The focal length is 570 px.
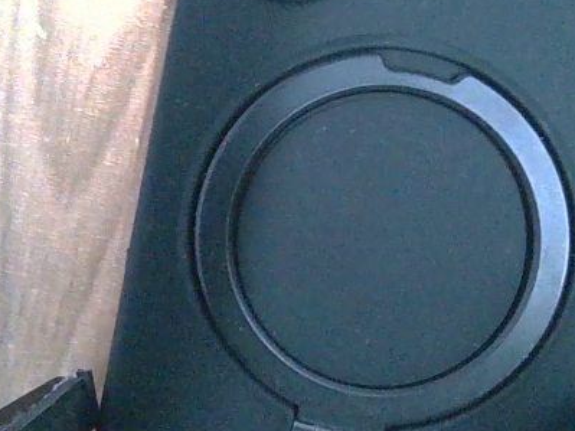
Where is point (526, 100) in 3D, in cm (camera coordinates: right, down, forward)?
(3.5, -1.7, 8.1)

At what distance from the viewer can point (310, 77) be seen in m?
0.084

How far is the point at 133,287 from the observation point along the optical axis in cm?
9.1

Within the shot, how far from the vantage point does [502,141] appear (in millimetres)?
82

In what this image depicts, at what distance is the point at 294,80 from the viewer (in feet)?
0.278

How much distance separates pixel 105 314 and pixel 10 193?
2.7cm

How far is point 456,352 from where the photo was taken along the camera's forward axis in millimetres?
86

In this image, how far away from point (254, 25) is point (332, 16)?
0.012 meters

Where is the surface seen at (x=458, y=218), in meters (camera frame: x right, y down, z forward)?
(0.026, 0.000, 0.084)

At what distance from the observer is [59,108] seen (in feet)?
0.323

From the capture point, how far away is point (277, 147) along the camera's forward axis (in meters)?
0.086

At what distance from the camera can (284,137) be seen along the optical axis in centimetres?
8.6

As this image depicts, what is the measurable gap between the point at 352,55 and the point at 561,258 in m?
0.044

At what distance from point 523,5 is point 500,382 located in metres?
0.057

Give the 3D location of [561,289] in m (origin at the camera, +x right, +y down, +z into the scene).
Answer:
(0.041, 0.011, 0.083)

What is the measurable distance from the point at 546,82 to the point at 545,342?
0.039 metres

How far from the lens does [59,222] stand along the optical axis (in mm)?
100
